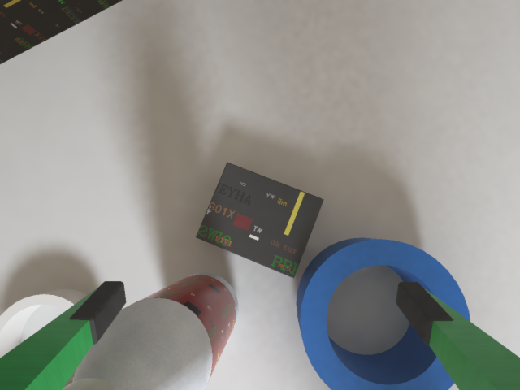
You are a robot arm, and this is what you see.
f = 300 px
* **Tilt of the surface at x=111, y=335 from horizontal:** 64°
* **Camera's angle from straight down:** 8°
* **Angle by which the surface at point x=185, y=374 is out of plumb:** 26°
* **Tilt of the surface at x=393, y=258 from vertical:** 90°
